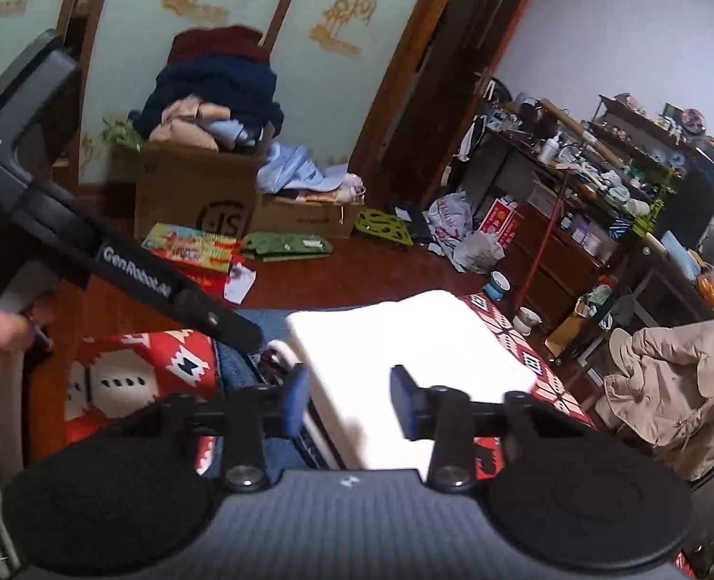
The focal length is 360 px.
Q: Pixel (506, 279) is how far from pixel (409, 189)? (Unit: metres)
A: 0.92 metres
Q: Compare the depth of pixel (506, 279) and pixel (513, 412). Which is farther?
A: pixel (506, 279)
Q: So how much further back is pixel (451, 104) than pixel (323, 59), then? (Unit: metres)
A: 0.69 metres
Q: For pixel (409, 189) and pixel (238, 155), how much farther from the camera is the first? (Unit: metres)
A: 1.26 metres
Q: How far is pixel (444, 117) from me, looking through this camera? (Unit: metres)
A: 2.04 metres
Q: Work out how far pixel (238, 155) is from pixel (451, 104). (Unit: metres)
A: 1.55 metres
